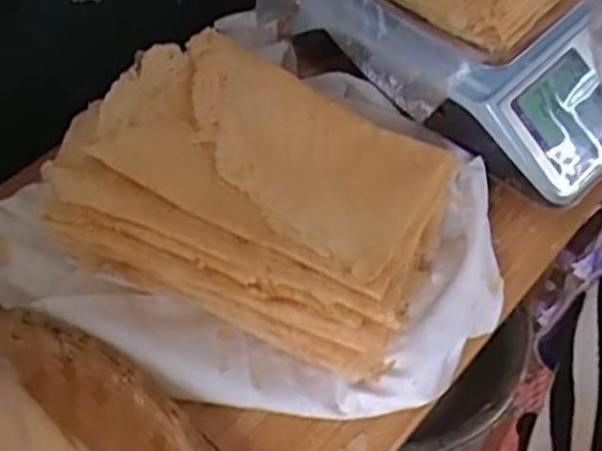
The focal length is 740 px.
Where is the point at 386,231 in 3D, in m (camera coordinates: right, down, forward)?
(0.068, 0.005, 0.604)

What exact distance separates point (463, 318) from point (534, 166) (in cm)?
19.1

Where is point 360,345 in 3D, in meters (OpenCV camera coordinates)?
(0.045, 0.090, 0.565)

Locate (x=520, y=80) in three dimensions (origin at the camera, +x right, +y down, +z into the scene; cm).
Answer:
(20.2, -13.4, 69.4)

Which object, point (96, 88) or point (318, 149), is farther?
point (96, 88)

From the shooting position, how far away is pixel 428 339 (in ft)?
1.95

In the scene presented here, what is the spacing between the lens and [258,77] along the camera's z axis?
675 millimetres

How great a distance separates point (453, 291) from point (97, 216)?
0.29 metres

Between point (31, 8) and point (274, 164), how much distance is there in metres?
0.31

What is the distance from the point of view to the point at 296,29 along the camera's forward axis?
823 mm

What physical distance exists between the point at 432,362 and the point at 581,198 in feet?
0.83

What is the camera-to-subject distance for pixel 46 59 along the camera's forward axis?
79.0 cm

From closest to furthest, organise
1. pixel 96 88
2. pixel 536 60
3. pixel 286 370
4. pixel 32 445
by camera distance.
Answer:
pixel 32 445, pixel 286 370, pixel 536 60, pixel 96 88

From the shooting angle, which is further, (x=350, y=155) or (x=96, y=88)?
(x=96, y=88)

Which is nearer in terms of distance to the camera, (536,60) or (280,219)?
(280,219)

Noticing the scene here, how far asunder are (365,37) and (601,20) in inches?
9.38

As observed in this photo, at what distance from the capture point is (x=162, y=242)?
1.915 ft

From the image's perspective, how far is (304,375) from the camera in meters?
0.60

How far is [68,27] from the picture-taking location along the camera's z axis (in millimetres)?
789

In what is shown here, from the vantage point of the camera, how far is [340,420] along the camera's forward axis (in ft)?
1.96

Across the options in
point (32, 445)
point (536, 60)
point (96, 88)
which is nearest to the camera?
point (32, 445)

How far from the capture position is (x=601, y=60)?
2.425ft

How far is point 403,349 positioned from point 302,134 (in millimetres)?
206
